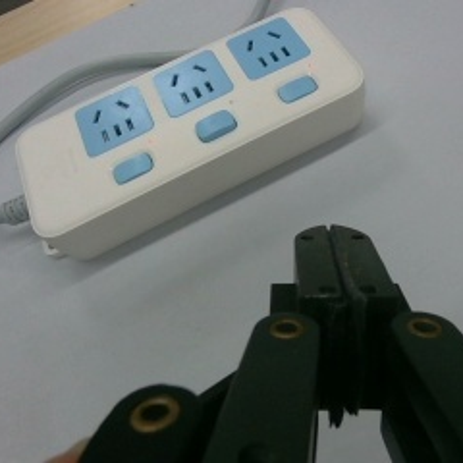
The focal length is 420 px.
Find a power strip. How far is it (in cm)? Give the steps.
Pixel: (176, 136)
Edge pixels: (30, 208), (346, 51)
Size in the image = √((346 - 30)² + (208 - 51)²) = 353 px
Physical size ≈ 16.4 cm
Distance = focal length · physical size / size in the image = 420 · 16.4 / 353 = 19.5 cm
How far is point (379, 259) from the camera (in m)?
0.10
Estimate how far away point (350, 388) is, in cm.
8.1
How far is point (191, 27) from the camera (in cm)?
27.1
